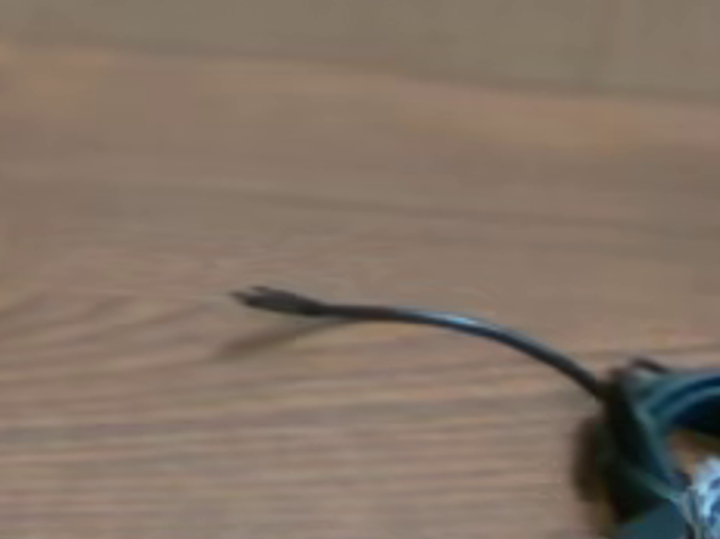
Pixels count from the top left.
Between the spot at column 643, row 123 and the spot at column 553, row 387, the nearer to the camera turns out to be the spot at column 553, row 387.
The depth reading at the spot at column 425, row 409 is 37.8 centimetres.
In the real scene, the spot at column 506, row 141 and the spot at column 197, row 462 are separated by 30.8 centimetres, point to point.
